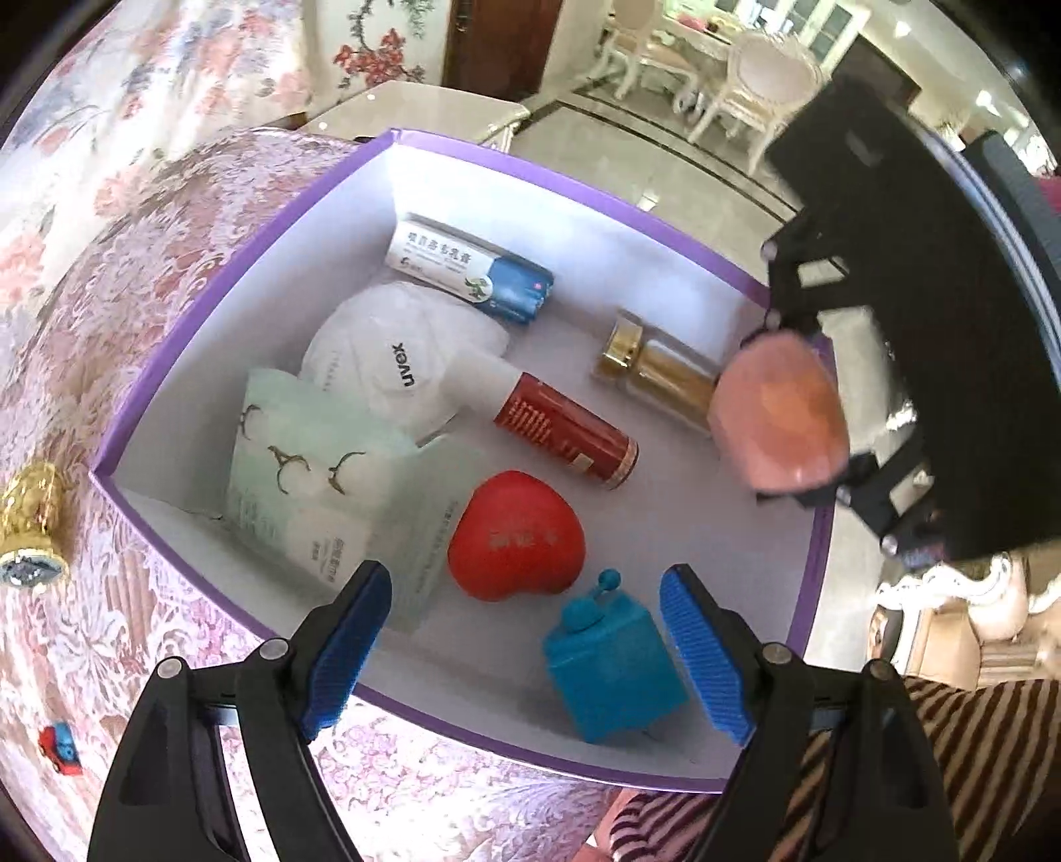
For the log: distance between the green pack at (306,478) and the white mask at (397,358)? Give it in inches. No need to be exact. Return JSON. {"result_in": 3}
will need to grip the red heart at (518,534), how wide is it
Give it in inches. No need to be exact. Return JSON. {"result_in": 3}
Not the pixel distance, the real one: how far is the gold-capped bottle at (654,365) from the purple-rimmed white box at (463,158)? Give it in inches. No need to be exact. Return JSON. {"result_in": 7}
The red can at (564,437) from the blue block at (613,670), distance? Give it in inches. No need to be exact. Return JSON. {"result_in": 5}
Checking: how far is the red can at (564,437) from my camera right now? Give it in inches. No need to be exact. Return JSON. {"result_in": 9}
